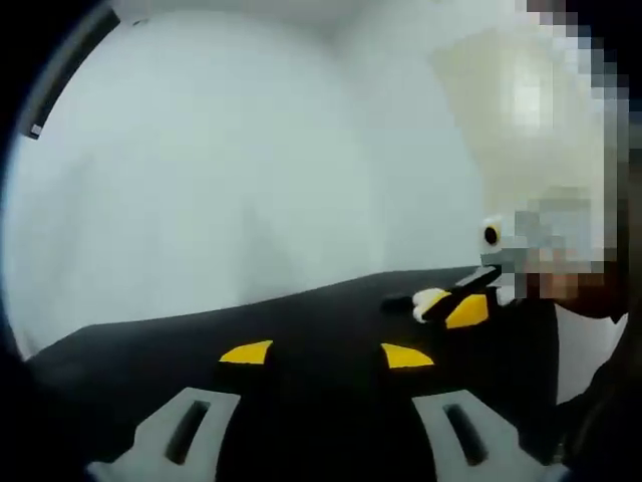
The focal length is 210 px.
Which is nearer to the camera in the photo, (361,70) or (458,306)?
(458,306)

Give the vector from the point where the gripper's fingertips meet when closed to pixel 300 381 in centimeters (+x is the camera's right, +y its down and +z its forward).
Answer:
(-2.3, 7.8, 5.1)

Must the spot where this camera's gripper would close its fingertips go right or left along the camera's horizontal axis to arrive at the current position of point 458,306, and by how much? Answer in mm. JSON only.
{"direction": "right", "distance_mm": 131}

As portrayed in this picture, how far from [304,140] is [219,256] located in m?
0.566

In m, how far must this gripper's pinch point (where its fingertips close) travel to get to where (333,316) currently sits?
0.268

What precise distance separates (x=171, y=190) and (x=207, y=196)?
126mm

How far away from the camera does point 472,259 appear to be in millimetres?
639

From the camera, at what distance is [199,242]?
1.826ft

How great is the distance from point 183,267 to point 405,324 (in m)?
0.592

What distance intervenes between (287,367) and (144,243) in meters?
0.566

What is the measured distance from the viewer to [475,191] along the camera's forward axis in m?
0.594

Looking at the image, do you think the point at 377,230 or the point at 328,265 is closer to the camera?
the point at 328,265

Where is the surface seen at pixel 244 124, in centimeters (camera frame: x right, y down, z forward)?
(-30.9, -45.7, 65.0)

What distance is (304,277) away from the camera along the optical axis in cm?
75.7

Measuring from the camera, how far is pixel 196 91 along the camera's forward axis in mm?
527

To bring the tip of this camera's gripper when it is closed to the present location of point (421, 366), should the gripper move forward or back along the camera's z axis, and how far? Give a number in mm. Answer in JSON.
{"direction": "back", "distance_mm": 46}

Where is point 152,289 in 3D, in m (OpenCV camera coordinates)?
(-0.507, 0.123, 0.454)

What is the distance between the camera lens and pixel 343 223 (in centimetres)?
87.6

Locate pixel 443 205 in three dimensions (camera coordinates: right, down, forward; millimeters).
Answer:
(440, -158, 706)

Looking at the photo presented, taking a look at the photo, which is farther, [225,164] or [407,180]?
[407,180]

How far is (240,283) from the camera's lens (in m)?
0.622

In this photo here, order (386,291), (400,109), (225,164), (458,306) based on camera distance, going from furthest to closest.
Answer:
(400,109) → (225,164) → (386,291) → (458,306)

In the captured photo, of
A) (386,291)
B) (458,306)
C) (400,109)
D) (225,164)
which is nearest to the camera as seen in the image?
(458,306)

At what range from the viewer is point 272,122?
71.6 cm

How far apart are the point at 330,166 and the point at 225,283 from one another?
2.045 feet

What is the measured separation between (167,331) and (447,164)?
985 mm

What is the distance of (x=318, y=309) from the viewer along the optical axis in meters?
0.448
